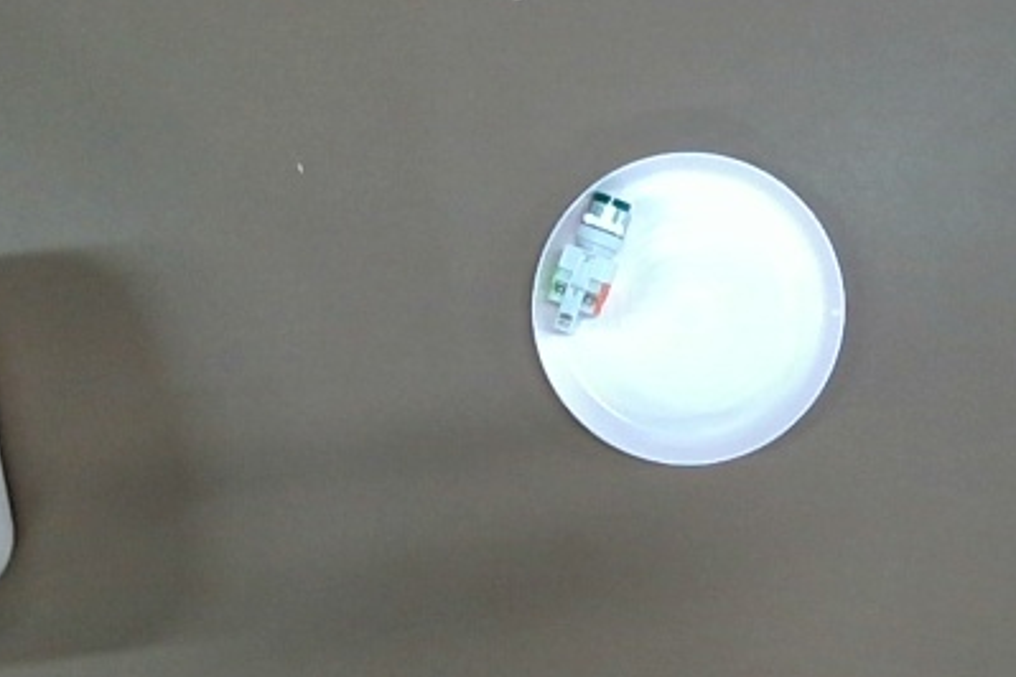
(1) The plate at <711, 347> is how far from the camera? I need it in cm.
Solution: 60 cm
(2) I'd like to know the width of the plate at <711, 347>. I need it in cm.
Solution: 18 cm
